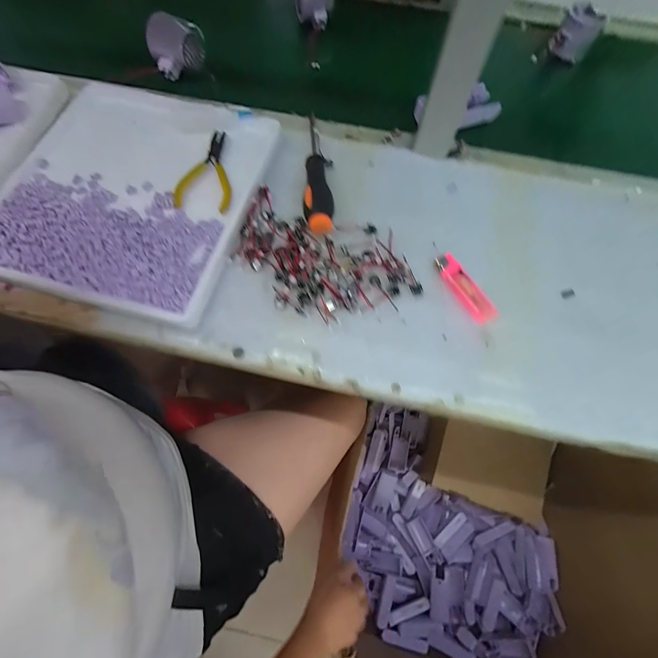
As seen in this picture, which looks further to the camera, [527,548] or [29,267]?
[527,548]

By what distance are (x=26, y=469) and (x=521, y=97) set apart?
0.815m

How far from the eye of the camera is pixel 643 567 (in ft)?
2.097

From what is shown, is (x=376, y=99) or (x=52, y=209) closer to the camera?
(x=52, y=209)

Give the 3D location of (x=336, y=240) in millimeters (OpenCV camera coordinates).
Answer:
(8, -95, 360)

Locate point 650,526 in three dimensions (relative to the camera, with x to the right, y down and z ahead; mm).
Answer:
(628, 385, 653)

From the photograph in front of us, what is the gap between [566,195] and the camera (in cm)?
39.7

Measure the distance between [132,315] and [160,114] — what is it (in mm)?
262

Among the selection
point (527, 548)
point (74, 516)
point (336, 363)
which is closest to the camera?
point (74, 516)

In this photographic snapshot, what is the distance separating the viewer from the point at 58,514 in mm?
183

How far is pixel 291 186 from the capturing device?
1.287ft

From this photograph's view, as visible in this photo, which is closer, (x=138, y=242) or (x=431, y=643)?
(x=138, y=242)

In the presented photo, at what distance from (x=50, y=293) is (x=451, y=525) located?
3.068ft

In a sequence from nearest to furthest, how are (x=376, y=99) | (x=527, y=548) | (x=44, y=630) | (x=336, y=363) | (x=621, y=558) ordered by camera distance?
(x=44, y=630) < (x=336, y=363) < (x=376, y=99) < (x=621, y=558) < (x=527, y=548)

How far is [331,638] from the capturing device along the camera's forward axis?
401 mm

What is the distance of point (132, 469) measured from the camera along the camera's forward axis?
29.8 cm

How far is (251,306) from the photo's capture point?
33.5 cm

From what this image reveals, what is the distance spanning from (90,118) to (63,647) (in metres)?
0.513

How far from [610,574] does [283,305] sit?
90.0 cm

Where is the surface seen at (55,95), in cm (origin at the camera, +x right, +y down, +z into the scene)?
(-34.6, -29.6, 42.4)

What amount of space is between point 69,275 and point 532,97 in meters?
0.762

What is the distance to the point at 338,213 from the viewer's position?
1.231 feet

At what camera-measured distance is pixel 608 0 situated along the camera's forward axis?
63.6 centimetres
